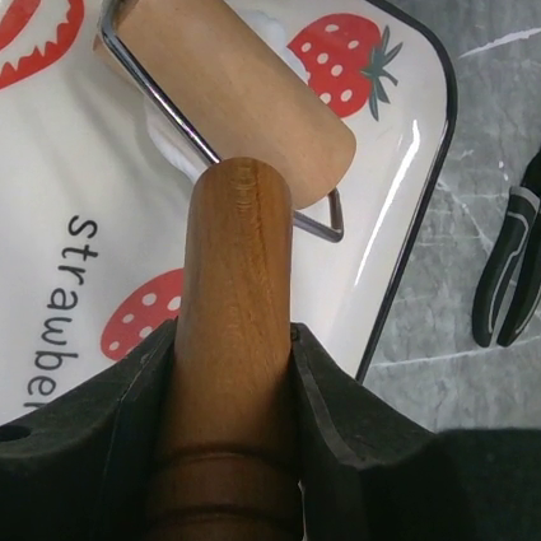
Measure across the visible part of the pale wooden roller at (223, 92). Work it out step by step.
Physical size ≈ 3.6 cm
Edge pixels: (192, 123), (268, 49)
Size in pixels = √((268 − 192)² + (123 − 49)²) = 106 px
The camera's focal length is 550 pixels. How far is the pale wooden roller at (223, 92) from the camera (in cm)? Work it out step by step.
Distance from the camera = focal length × physical size ÷ size in pixels = 550 × 3.6 ÷ 106 = 18.7 cm
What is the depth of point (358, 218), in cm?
28.1
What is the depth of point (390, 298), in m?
0.308
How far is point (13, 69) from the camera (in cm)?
18.6
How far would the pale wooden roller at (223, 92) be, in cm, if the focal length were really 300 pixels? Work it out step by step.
Distance from the camera = focal length × physical size ÷ size in pixels = 300 × 3.6 ÷ 106 = 10.2 cm
